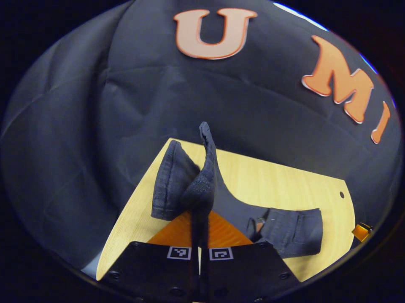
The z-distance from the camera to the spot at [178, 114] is 0.493 m.
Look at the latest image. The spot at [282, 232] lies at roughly 0.261 m from the camera.
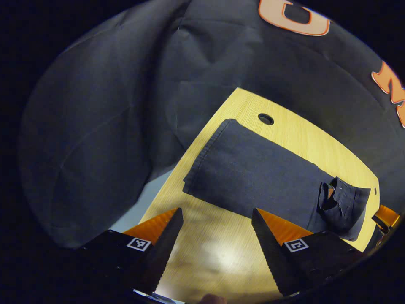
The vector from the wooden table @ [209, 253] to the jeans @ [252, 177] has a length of 0.176 m.
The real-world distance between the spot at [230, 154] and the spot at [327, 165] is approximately 0.323 m.
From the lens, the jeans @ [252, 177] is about 0.241 m away.
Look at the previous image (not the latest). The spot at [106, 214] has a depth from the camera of 0.569 m.
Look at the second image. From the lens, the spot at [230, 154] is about 0.274 m away.
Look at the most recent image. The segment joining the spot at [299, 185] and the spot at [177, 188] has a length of 0.258 m.
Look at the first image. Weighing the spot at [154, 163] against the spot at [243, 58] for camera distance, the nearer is the spot at [243, 58].
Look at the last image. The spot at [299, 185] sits 0.232 m from the camera.
